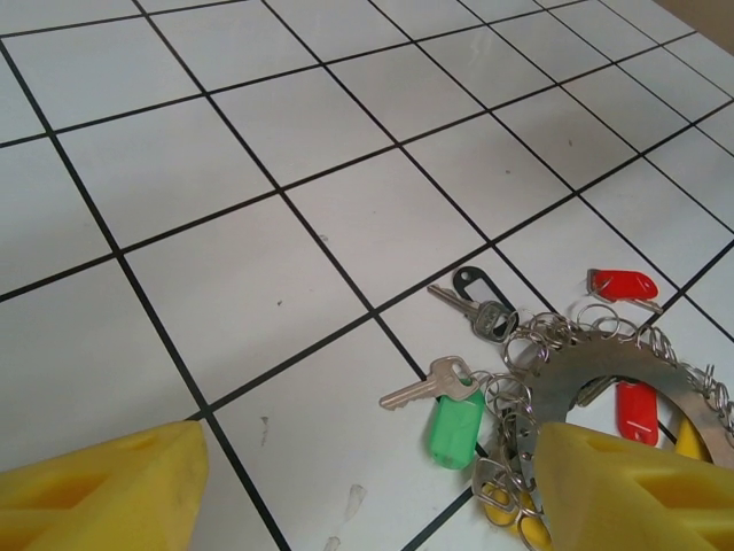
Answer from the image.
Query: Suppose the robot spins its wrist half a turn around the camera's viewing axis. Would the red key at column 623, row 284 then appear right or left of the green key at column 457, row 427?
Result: Left
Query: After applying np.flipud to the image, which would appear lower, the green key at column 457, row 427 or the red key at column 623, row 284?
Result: The red key
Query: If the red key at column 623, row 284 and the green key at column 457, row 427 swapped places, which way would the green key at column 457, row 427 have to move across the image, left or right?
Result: Right
